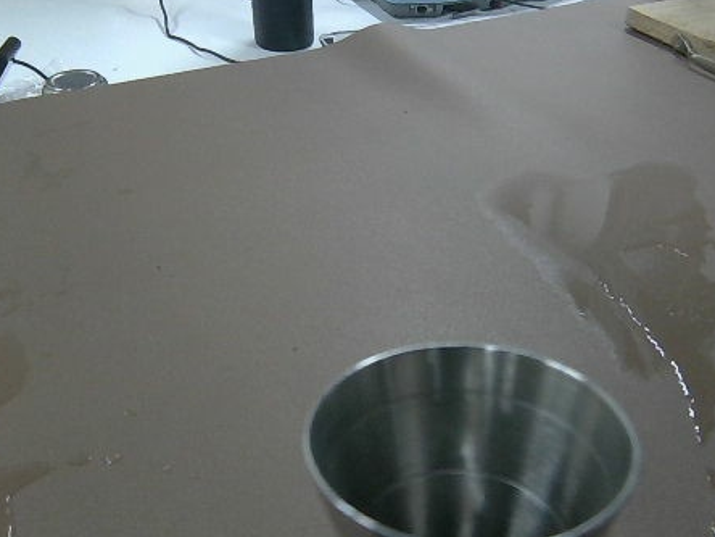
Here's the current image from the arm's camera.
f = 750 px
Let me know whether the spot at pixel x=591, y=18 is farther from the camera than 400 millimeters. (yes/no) yes
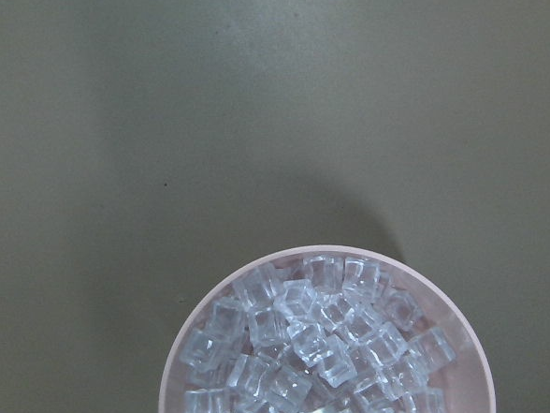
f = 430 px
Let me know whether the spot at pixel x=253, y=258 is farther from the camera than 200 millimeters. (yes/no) yes
